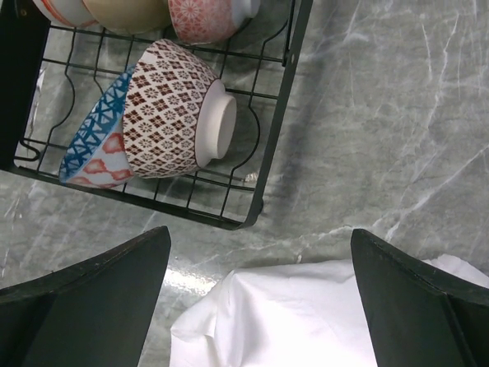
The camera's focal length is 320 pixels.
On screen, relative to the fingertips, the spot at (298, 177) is higher.
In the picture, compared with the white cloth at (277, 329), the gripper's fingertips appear higher.
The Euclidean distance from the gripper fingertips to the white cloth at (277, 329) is 7.5 in.
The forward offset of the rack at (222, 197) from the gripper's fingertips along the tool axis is 5.2 in.
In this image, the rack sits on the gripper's left.
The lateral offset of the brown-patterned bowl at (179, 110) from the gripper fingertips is 2.4 in left.
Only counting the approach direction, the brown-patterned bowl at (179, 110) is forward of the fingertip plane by 4.5 in.
